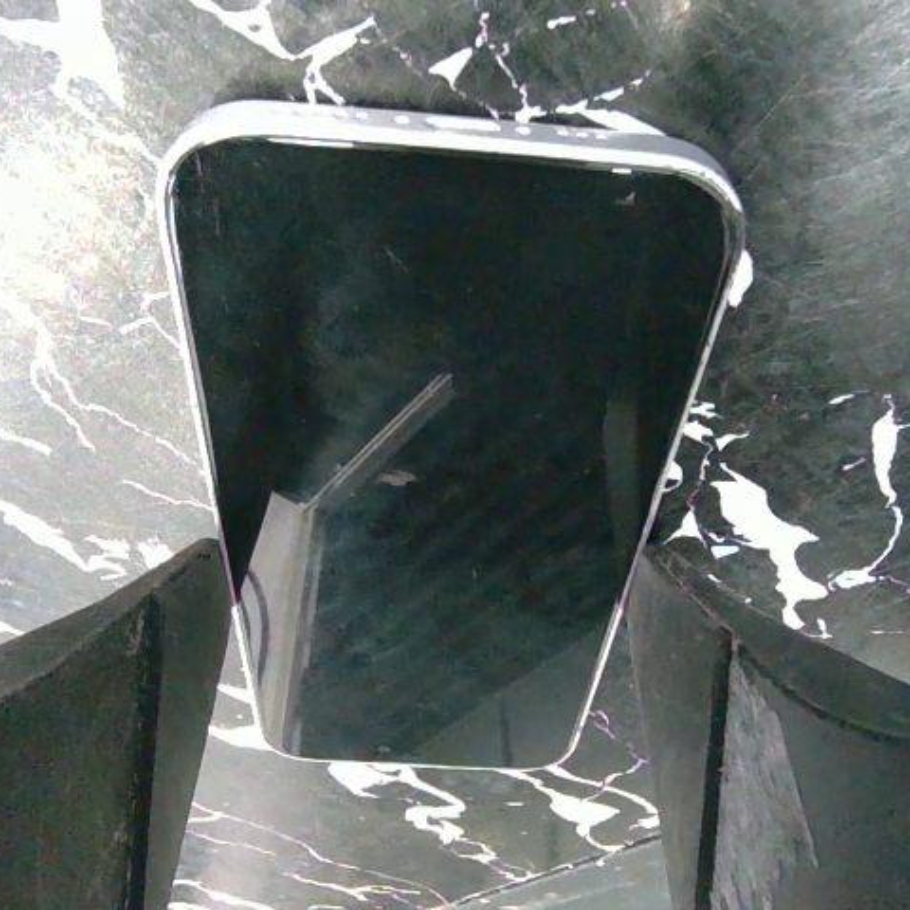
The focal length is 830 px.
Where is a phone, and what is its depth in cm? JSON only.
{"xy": [452, 275], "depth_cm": 10.5}
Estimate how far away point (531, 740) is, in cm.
18.0
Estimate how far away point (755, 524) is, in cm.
14.1
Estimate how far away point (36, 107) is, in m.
0.101
